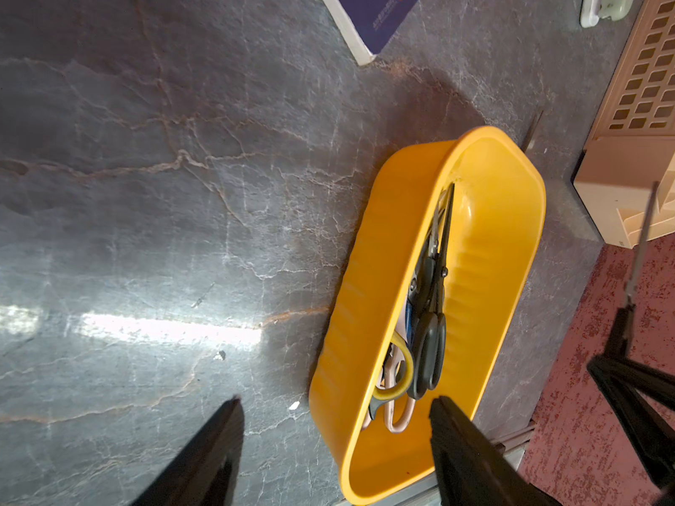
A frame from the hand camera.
To bring the camera into contact with one of the dark purple book at column 369, row 20 or the scissors at column 425, row 296, which needs less travel?
=> the dark purple book
If a torch held at the camera lights two identical objects, which ends up lit more weakly, the dark purple book at column 369, row 20 or the scissors at column 425, row 296?
=> the scissors
